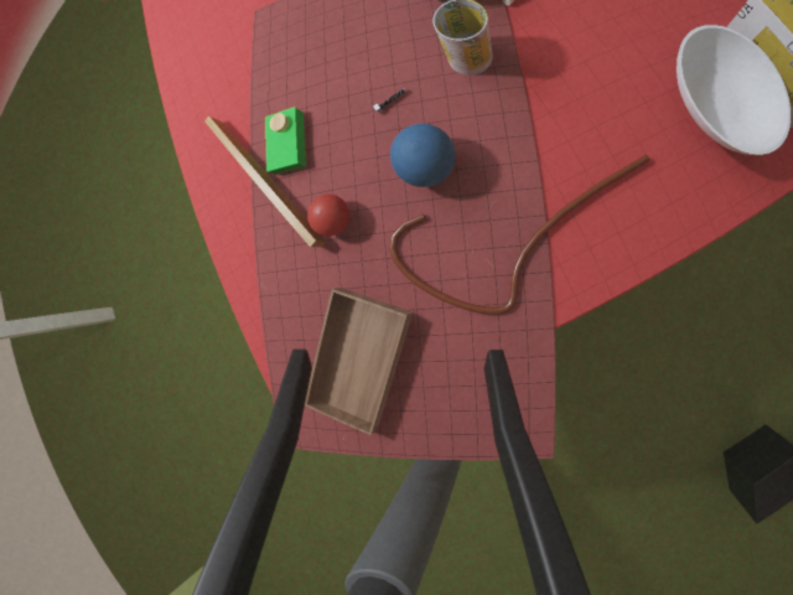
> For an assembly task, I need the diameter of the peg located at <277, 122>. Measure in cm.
1.9 cm
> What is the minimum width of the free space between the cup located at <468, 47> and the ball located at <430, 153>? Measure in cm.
6.9 cm
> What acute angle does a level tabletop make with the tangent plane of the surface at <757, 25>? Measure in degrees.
90 deg
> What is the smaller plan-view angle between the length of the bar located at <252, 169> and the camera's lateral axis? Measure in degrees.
46 deg
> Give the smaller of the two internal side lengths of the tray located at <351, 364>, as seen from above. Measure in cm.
7.1 cm
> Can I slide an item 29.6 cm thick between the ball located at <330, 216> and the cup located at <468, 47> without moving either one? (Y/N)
N
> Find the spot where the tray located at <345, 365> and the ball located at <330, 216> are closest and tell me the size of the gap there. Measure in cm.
5.0 cm
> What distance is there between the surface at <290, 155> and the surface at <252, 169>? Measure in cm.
4.6 cm
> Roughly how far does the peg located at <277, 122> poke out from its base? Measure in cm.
0.8 cm
